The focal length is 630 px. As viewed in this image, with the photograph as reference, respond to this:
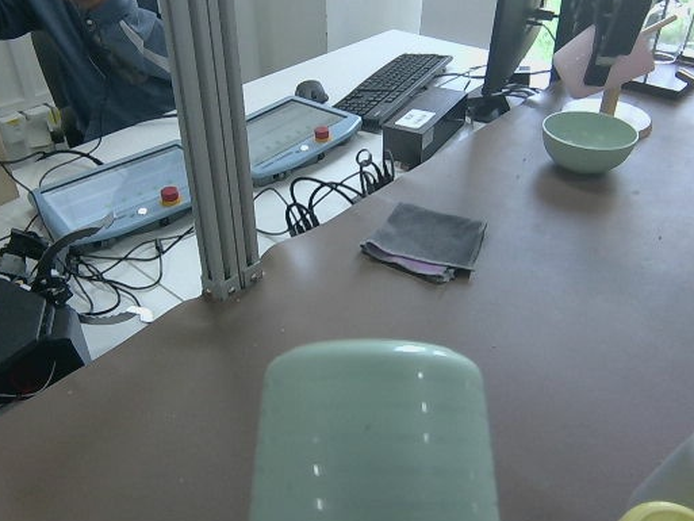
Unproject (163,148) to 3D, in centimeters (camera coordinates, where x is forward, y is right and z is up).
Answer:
(116.6, -34.5, 21.1)

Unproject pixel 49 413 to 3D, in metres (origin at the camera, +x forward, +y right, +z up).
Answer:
(0.573, -0.273, -0.140)

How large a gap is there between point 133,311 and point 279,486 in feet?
2.510

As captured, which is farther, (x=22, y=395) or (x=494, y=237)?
(x=494, y=237)

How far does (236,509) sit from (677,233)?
63.5 cm

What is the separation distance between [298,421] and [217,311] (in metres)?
0.566

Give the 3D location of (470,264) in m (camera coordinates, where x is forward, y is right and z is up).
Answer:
(0.746, 0.145, -0.005)

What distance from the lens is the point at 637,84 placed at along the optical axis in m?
1.197

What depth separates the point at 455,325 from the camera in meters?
0.670

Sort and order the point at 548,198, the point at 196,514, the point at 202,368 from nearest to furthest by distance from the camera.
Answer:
the point at 196,514
the point at 202,368
the point at 548,198

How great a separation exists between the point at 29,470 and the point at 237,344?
0.215 meters

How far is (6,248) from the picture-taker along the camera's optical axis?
87.7 cm

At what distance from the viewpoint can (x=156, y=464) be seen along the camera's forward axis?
52.9 cm

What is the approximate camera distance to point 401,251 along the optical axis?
76.4 cm

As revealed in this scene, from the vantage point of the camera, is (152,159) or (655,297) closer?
(655,297)

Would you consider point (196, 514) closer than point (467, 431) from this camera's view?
No

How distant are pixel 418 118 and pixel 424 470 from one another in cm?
111.5

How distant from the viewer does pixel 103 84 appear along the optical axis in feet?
4.722

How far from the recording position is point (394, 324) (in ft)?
2.195

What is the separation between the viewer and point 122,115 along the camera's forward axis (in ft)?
4.816

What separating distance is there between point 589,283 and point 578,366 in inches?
5.52

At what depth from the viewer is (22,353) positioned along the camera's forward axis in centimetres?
61.0

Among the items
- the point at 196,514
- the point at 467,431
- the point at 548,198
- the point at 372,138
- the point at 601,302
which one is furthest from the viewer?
the point at 372,138
